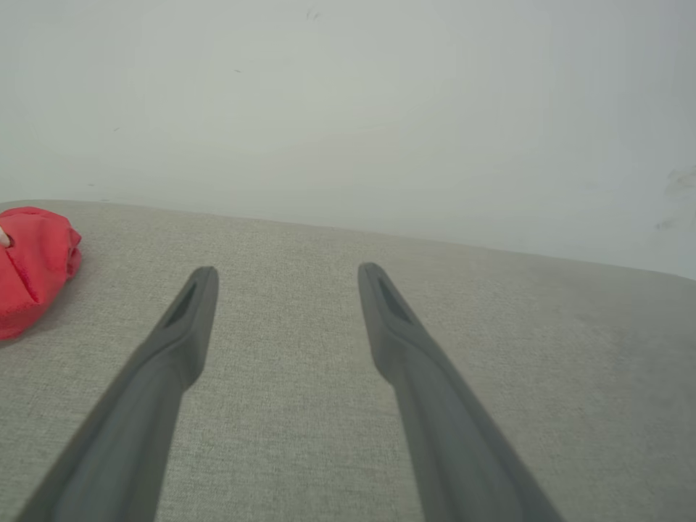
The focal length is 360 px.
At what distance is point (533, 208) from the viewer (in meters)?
0.719

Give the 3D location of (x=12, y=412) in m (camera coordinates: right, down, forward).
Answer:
(-0.198, 0.091, 0.182)

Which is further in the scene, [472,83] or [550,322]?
[472,83]

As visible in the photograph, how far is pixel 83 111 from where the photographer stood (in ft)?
1.769

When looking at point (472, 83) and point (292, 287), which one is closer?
point (292, 287)

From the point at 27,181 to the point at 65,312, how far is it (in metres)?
0.552

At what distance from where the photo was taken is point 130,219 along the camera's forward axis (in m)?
0.401

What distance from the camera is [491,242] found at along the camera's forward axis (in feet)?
2.460

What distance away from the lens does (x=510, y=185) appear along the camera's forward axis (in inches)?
27.11

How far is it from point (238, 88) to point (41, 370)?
0.495 metres

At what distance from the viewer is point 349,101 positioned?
1.904ft

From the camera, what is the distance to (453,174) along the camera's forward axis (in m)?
0.666

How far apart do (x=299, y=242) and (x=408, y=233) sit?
0.350 meters

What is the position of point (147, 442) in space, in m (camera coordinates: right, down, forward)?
(-0.036, 0.033, 0.060)

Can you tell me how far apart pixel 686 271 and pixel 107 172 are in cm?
123.2

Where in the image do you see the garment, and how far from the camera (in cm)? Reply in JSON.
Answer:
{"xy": [9, 283], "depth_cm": 20.8}

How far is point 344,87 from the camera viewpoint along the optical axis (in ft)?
1.866

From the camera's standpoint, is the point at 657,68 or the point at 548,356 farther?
the point at 657,68
